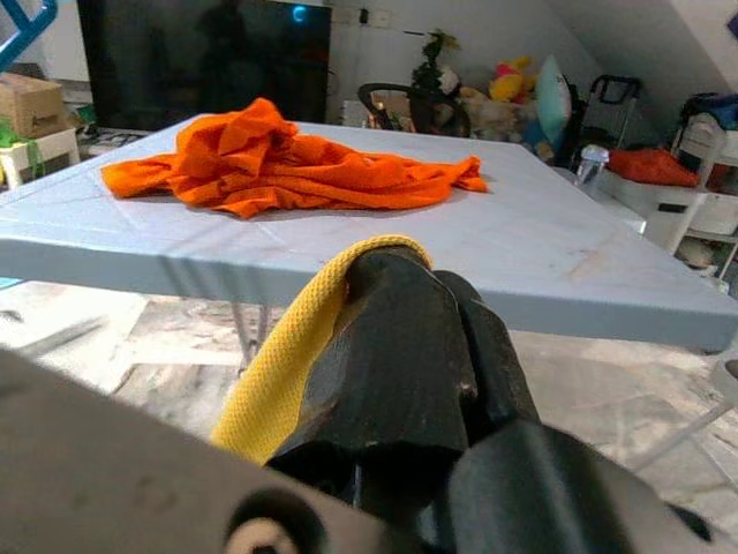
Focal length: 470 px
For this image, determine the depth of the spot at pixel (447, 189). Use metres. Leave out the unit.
0.626
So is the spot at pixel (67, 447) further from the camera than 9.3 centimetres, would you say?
No
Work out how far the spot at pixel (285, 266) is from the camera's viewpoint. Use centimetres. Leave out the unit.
36.9
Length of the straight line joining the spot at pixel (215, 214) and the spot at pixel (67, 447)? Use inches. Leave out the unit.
17.1
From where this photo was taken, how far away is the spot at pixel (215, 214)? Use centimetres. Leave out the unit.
46.0
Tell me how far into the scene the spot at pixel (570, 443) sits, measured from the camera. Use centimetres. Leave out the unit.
5.9
